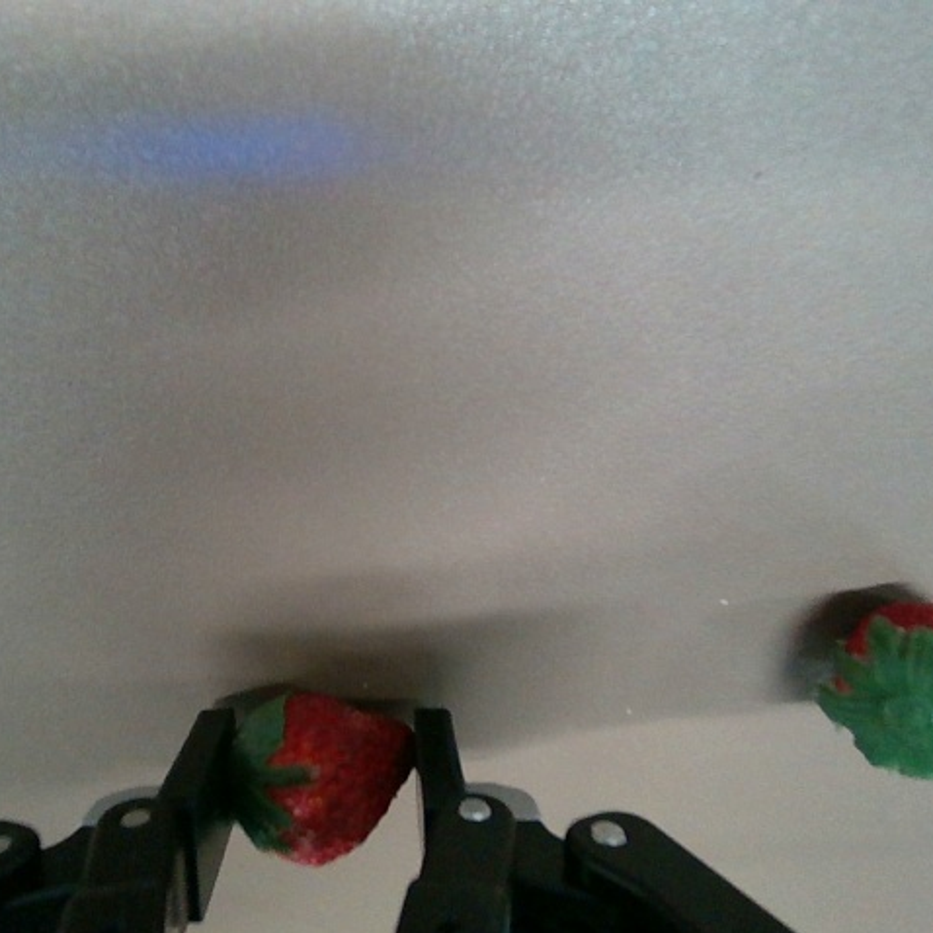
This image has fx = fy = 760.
Where along the depth axis is the strawberry at <323, 766>, counting from the camera?
(A) 13.8 centimetres
(B) 19.4 centimetres
A
Is the width of the strawberry at <323, 766> above 1.7 centimetres?
(A) Yes
(B) No
A
